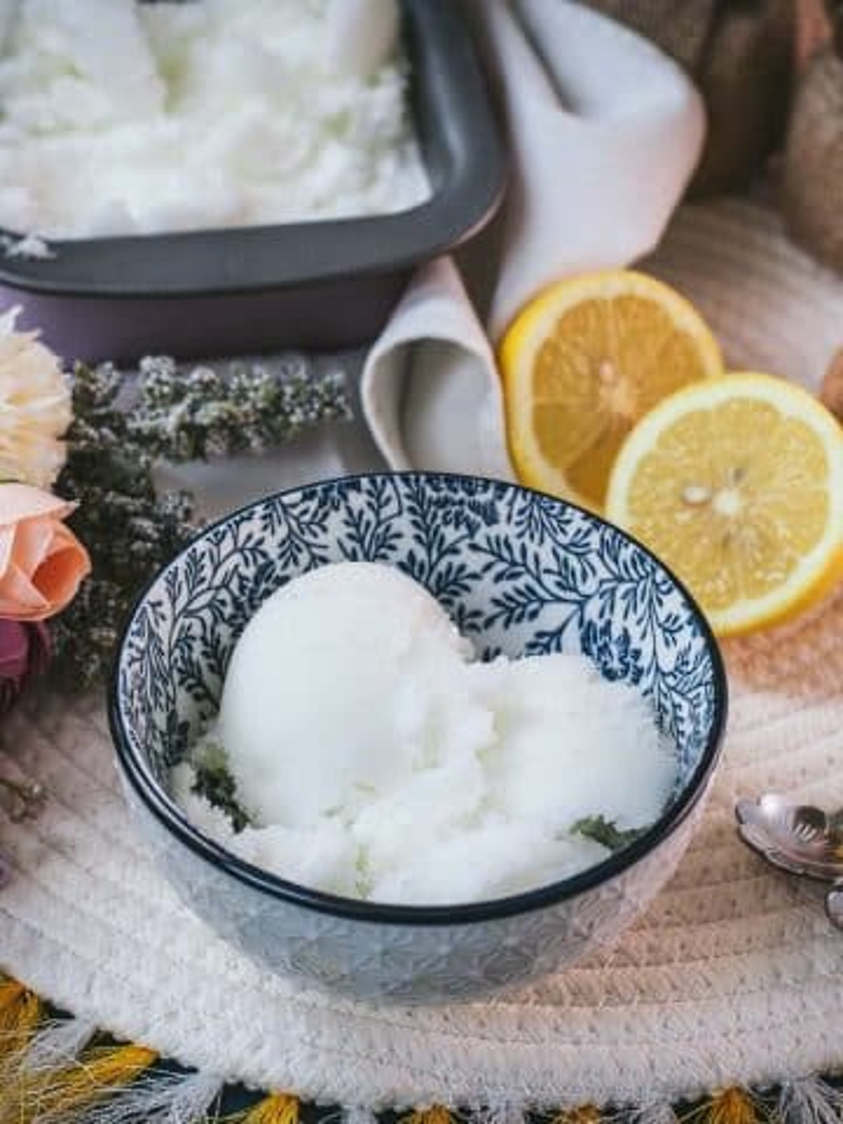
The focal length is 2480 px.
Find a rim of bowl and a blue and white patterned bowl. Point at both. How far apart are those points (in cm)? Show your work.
Rim of bowl: pixel (413, 912), depth ~ 48.5 cm
Blue and white patterned bowl: pixel (499, 610), depth ~ 59.4 cm
Gap across the image ~ 6.1 cm
Depth gap = 59.4 - 48.5 = 10.9 cm
Straight-line distance = sqrt(gap across the image**2 + depth gap**2) = sqrt(6.1**2 + 10.9**2) = 12.5 cm
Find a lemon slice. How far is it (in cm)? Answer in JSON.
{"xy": [595, 375], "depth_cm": 68.4}
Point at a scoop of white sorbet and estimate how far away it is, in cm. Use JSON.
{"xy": [417, 750], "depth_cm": 53.8}
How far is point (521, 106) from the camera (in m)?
0.730
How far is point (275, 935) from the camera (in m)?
0.500
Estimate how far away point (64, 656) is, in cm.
60.8
